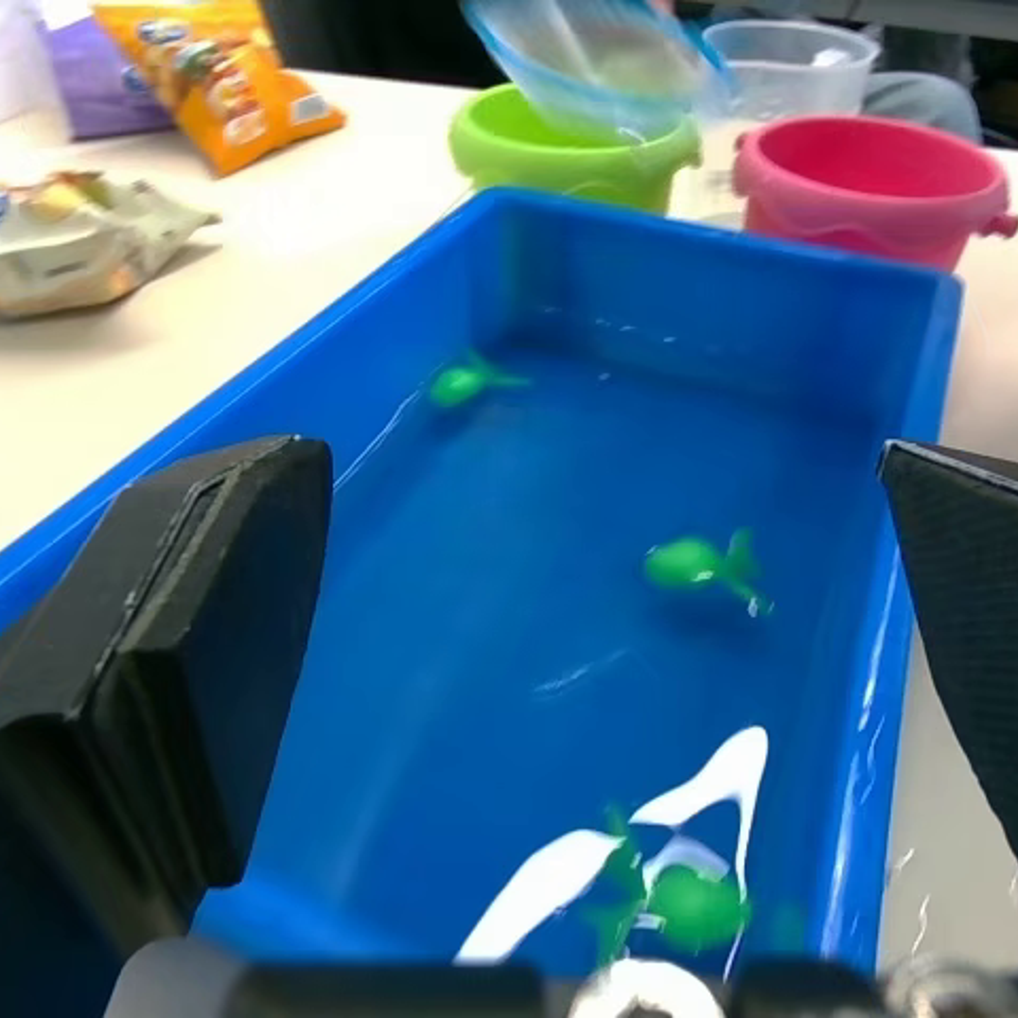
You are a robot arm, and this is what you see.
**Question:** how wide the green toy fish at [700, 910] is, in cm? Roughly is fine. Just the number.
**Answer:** 2

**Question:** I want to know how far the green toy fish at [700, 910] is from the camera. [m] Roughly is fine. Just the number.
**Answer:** 0.18

